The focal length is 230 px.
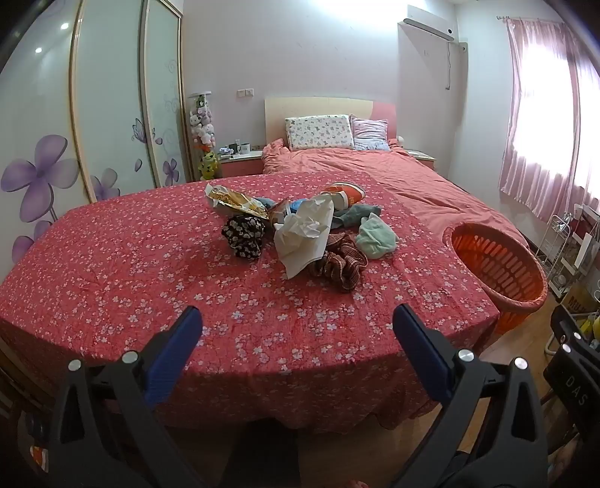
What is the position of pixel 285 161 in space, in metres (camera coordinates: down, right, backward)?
(-0.631, -0.104, -1.664)

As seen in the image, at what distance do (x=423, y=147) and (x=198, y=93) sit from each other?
2712 mm

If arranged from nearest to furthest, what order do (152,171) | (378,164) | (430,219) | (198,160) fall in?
(430,219)
(152,171)
(378,164)
(198,160)

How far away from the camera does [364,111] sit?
210.5cm

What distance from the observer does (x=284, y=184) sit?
57.8 centimetres

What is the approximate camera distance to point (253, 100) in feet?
6.489

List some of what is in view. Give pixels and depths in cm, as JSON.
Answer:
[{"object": "red flowered cloth", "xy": [131, 270], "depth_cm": 29.5}]

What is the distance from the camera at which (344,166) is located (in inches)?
62.51

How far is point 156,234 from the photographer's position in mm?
383

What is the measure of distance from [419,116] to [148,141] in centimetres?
285.7

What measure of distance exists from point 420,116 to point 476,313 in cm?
291.7

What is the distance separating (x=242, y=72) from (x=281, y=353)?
2483 millimetres

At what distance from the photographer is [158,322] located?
0.731 feet

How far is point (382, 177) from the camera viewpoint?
4.806 ft

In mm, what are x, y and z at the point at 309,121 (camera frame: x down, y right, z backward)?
(-1199, 98, -2006)

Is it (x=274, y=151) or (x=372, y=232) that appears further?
(x=274, y=151)

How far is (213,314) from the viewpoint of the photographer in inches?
9.43

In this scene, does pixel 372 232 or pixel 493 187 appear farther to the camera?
pixel 493 187
